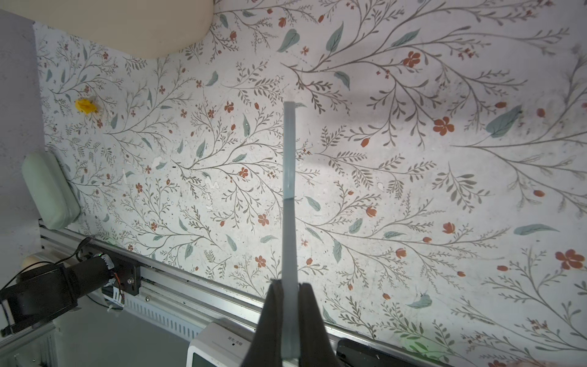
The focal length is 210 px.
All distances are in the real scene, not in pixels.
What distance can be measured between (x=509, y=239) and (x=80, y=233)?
0.795 meters

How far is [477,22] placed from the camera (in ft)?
0.661

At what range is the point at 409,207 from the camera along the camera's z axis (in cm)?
23.9

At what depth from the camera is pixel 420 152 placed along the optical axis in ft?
0.753

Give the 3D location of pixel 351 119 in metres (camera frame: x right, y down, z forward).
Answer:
(0.074, -0.069, 0.252)

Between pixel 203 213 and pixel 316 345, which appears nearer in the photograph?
pixel 316 345

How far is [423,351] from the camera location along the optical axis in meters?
0.249

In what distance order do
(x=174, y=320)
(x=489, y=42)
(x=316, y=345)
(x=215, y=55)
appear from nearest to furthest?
1. (x=316, y=345)
2. (x=489, y=42)
3. (x=215, y=55)
4. (x=174, y=320)

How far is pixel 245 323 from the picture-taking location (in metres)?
0.345

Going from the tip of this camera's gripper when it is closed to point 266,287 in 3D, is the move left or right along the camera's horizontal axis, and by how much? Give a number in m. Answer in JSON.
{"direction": "left", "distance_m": 0.039}

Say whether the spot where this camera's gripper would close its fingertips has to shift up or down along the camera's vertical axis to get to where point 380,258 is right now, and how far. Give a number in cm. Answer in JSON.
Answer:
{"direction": "down", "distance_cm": 4.3}

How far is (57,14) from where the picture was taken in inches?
8.78

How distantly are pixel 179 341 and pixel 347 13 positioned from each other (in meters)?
0.589

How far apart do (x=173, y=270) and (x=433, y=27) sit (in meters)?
0.522

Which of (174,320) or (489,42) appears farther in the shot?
(174,320)

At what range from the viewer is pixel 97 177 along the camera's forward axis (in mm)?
453

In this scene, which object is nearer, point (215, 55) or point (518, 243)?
point (518, 243)

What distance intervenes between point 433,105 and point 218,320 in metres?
0.443

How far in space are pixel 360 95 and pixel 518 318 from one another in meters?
0.278

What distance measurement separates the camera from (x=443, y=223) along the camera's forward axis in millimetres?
228

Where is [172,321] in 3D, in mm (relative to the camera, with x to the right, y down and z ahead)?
(-236, 265, 407)

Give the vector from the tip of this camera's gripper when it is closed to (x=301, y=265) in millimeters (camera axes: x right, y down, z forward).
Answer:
(15, 66, 202)

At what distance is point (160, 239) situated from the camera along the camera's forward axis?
1.307 ft

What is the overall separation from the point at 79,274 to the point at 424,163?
24.04 inches

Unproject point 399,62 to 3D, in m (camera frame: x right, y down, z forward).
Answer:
(0.120, -0.121, 0.228)

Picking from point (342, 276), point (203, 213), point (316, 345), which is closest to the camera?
point (316, 345)

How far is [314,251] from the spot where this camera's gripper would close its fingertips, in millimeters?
200
